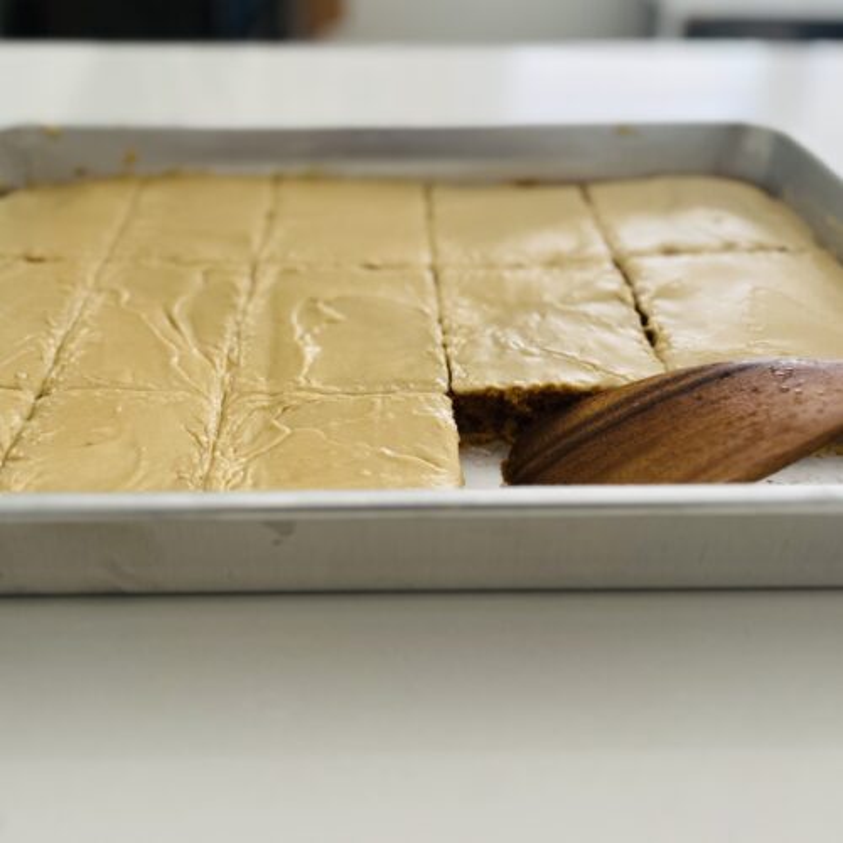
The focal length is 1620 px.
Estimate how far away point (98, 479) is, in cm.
42.3
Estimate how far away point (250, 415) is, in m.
0.453
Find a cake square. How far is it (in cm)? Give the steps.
Location: (338, 442)
Endpoints: (216, 449), (456, 439)
Apparent size = √((456 − 216)² + (449 − 439)²) = 240 px
Real size ≈ 6.5 cm
Depth = focal length × real size ÷ apparent size = 1620 × 6.5 ÷ 240 = 43.9 cm
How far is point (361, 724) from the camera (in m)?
0.381
